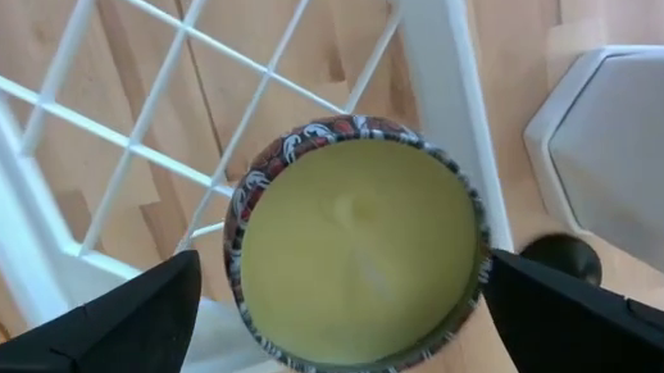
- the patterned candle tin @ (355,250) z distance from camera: 10.4 cm
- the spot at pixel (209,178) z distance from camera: 26.3 cm
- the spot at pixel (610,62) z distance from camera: 25.5 cm
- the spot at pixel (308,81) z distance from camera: 26.2 cm
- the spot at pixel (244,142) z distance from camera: 26.3 cm
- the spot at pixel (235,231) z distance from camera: 9.1 cm
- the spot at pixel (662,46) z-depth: 29.2 cm
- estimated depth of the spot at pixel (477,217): 10.1 cm
